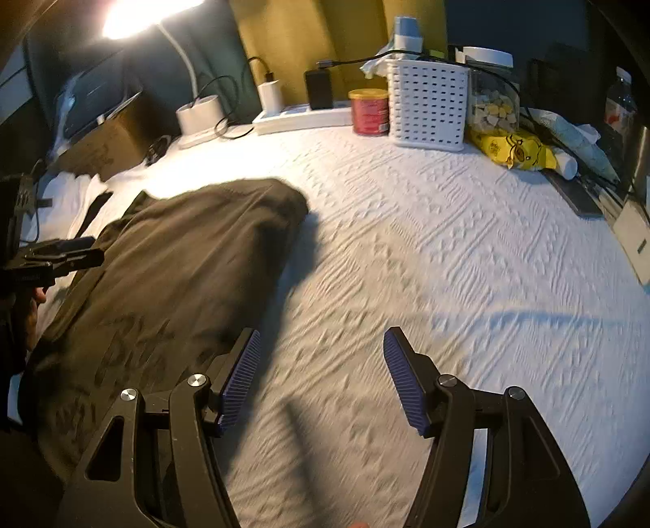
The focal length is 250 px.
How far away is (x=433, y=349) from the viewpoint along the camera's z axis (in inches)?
4.94

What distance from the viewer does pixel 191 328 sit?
0.13 meters

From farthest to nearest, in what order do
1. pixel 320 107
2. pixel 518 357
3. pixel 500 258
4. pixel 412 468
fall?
1. pixel 320 107
2. pixel 500 258
3. pixel 518 357
4. pixel 412 468

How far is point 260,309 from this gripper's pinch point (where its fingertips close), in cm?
4.2

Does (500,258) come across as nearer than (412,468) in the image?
No

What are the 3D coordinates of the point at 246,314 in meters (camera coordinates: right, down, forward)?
(-0.043, 0.028, 0.136)

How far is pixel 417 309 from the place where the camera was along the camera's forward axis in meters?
0.14

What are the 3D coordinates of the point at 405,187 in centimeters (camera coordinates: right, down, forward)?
(8.0, -7.4, 22.2)

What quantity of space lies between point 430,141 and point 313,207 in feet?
0.58

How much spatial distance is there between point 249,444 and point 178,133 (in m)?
0.60

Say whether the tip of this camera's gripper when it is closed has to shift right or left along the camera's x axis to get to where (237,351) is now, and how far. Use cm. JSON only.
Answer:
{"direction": "left", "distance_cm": 3.4}

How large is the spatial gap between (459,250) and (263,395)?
16.4 centimetres

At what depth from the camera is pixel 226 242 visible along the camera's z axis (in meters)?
0.17

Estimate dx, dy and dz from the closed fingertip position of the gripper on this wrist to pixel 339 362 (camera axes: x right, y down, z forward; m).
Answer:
(0.009, 0.017, 0.002)

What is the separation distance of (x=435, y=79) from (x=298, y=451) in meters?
0.34

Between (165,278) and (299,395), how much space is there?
5.20 inches

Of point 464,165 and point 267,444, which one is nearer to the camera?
point 267,444

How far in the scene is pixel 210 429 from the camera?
59mm

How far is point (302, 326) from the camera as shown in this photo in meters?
0.15

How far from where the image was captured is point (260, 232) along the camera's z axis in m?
0.16

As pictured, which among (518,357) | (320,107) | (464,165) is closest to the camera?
(518,357)

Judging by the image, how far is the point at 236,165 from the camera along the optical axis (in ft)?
1.00

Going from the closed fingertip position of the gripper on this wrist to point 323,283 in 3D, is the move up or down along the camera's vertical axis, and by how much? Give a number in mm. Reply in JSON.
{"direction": "up", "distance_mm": 24}

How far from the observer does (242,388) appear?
0.277 feet

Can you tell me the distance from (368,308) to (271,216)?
90 millimetres

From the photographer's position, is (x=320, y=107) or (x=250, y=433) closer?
(x=250, y=433)

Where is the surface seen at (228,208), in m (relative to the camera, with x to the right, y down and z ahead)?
(-0.078, -0.048, 0.198)
